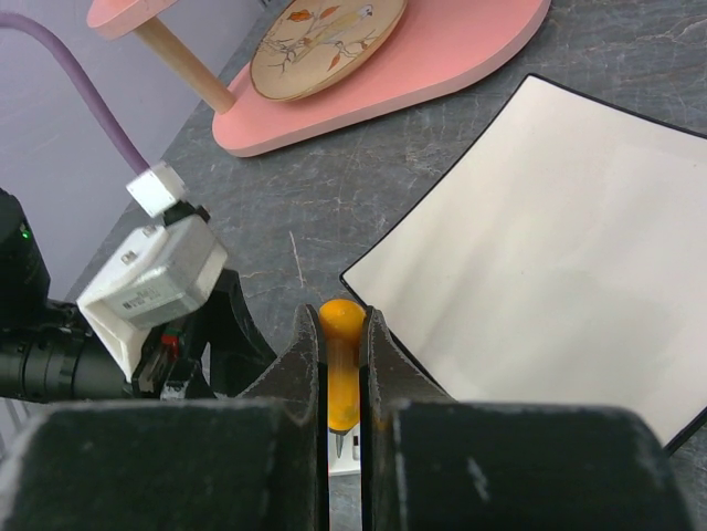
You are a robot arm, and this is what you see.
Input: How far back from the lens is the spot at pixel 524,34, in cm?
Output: Roughly 34.6 cm.
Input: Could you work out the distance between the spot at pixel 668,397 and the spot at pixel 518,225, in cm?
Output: Roughly 12.9 cm.
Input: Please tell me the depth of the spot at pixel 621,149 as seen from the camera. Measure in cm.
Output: Roughly 27.3 cm.
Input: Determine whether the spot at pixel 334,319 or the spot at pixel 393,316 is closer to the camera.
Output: The spot at pixel 334,319.
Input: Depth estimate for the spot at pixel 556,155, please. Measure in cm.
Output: Roughly 29.4 cm.
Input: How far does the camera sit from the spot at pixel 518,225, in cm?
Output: Roughly 28.9 cm.
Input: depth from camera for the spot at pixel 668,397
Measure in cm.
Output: Roughly 20.8 cm.
